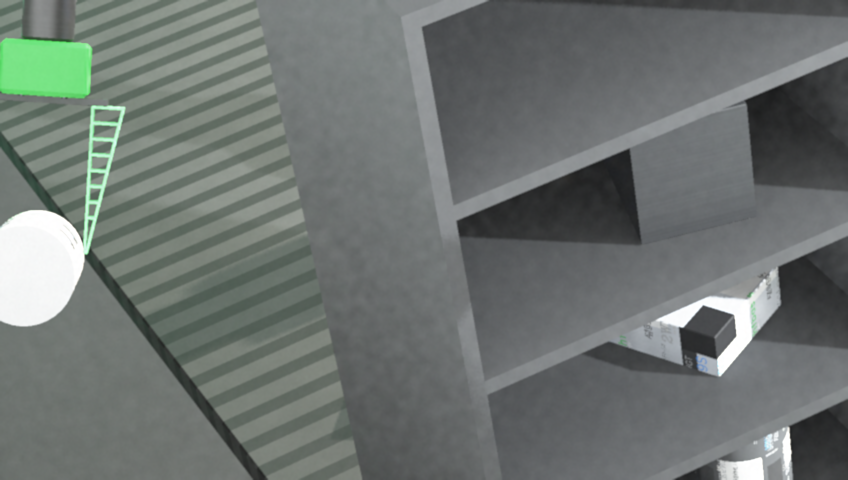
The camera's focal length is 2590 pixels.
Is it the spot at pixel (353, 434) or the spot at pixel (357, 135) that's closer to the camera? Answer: spot at pixel (357, 135)
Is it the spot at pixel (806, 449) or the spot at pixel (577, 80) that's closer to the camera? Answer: spot at pixel (577, 80)
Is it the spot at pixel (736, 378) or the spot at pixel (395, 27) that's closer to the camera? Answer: spot at pixel (395, 27)
